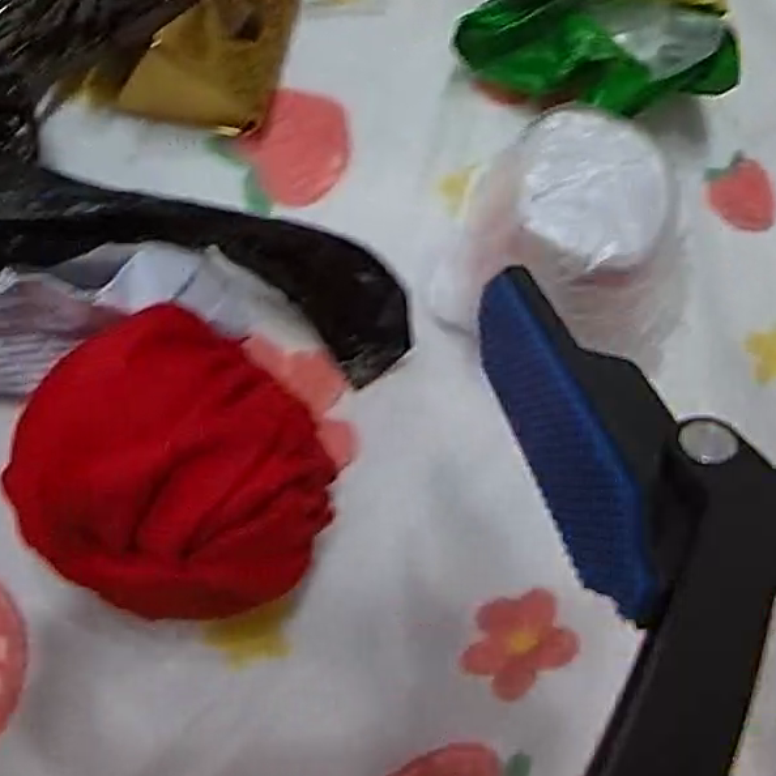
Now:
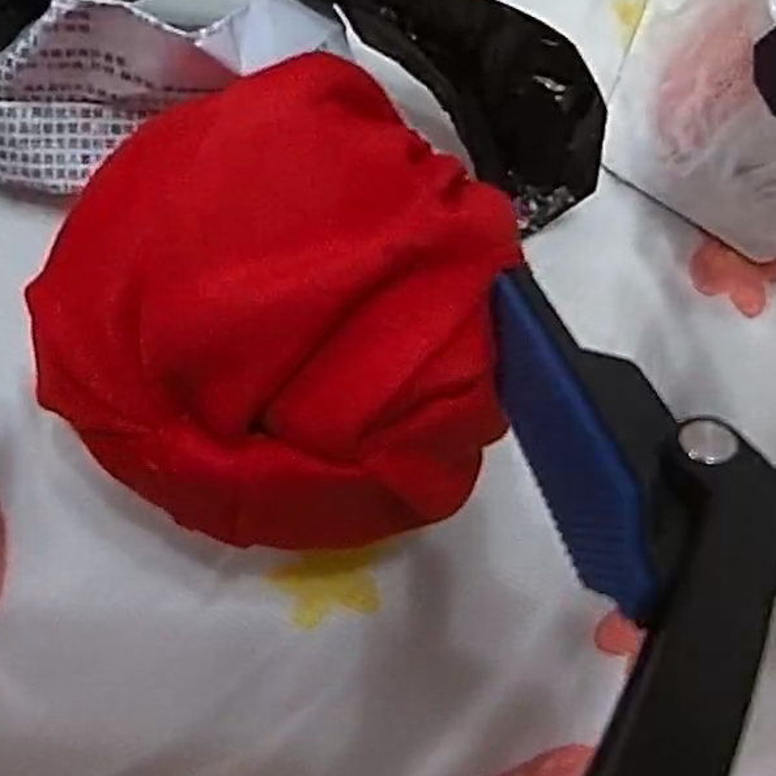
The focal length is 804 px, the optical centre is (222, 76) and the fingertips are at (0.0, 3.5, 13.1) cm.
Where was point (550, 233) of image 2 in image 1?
[390, 376]
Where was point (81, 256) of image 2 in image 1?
[38, 452]
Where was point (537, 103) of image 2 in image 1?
[355, 294]
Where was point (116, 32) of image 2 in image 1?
[45, 294]
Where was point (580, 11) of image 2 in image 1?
[408, 195]
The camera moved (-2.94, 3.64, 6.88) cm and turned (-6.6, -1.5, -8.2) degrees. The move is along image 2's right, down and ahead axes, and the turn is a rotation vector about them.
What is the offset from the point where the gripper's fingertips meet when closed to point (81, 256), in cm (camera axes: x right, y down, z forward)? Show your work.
Same point in image 1: (38, 452)
Lens distortion: too large to triangulate
Estimated depth ≈ 11.8 cm
Right of the camera = (x - centre x) × depth / focal length = (81 - 222) × 11.8 / 804 = -2.1 cm
Down from the camera = (y - centre y) × depth / focal length = (256 - 76) × 11.8 / 804 = 2.6 cm
Offset = (right, down, depth) - fingertips = (-2.1, 2.6, 11.8) - (0.0, 3.5, 13.1) = (-2.1, -0.9, -1.3) cm
Between the fingers? maybe
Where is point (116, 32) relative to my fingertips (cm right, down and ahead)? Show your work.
Same point in image 1: (45, 294)
Lens distortion: too large to triangulate
Estimated depth ≈ 14.8 cm
Right of the camera = (x - centre x) × depth / focal length = (116 - 222) × 14.8 / 804 = -2.0 cm
Down from the camera = (y - centre y) × depth / focal length = (32 - 76) × 14.8 / 804 = -0.8 cm
Offset = (right, down, depth) - fingertips = (-2.0, -0.8, 14.8) - (0.0, 3.5, 13.1) = (-2.0, -4.3, 1.7) cm
Between the fingers? no
